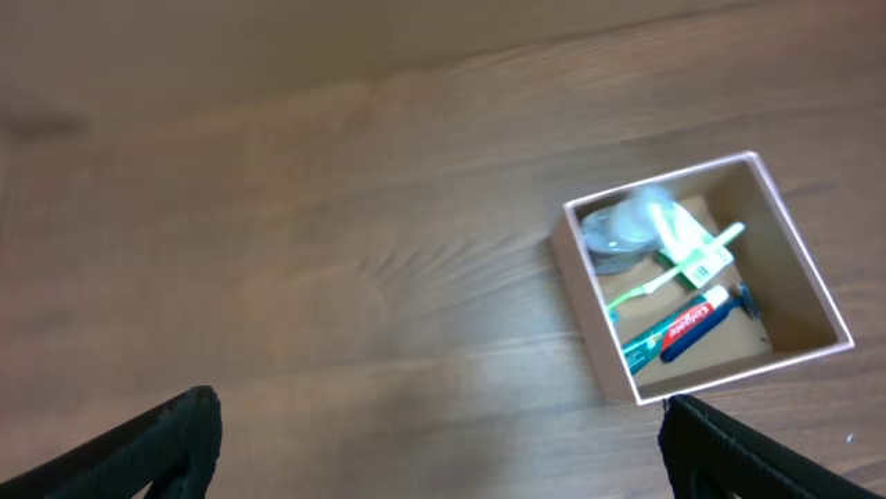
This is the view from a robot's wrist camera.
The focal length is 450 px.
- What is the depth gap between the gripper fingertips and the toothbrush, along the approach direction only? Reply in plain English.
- Looks like 34.0 cm.
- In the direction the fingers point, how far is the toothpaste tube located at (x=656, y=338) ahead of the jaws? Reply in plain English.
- I'd say 30.4 cm.
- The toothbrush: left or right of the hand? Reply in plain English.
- It's right for the toothbrush.
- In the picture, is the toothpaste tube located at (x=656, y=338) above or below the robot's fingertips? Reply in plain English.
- In the picture, the toothpaste tube located at (x=656, y=338) is above the robot's fingertips.
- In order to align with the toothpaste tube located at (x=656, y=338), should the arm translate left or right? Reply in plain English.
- Right!
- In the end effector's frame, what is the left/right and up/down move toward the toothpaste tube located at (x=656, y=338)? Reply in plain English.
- You'd move 21.8 cm to the right and 21.2 cm down.
